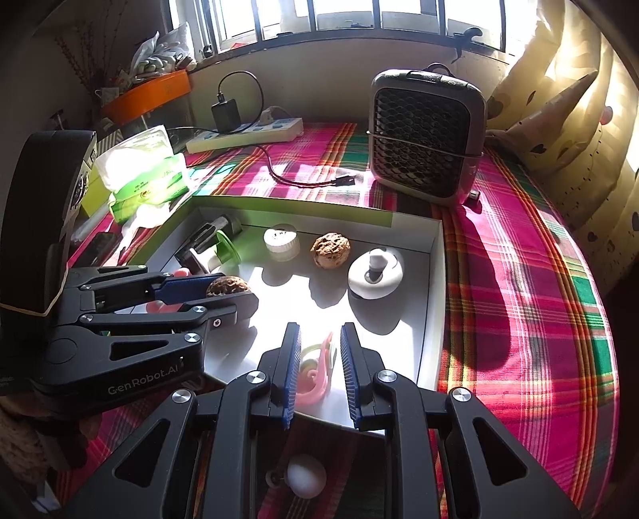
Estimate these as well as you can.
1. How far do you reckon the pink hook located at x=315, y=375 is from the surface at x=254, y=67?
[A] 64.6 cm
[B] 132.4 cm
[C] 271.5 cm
[A] 64.6 cm
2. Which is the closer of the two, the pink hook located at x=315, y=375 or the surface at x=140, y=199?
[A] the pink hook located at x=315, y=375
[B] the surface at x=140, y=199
[A] the pink hook located at x=315, y=375
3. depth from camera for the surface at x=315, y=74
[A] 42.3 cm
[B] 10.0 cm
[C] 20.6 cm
[A] 42.3 cm
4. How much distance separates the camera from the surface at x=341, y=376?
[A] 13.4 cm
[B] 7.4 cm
[A] 13.4 cm
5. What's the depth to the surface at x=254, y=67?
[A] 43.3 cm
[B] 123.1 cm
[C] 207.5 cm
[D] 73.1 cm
[A] 43.3 cm
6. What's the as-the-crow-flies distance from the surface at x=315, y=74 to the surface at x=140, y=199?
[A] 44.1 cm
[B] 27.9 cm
[A] 44.1 cm
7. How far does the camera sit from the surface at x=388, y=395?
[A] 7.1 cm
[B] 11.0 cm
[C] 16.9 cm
[A] 7.1 cm
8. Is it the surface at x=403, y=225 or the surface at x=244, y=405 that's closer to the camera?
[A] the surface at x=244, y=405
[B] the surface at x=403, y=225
[A] the surface at x=244, y=405
